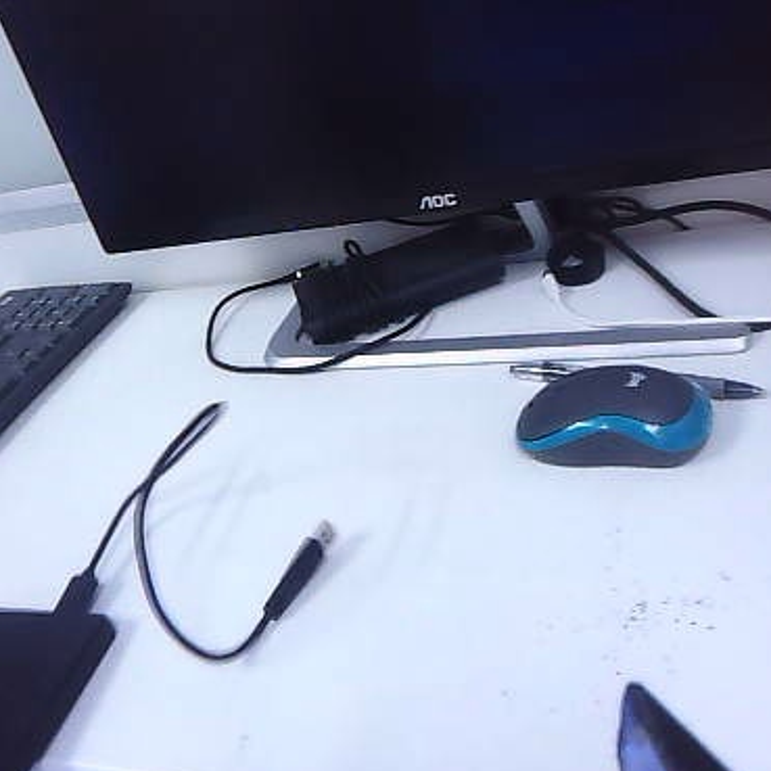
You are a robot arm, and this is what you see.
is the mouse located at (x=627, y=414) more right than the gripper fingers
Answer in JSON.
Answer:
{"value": true}
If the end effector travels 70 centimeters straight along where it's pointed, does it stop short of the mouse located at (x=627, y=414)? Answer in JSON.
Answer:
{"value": false}
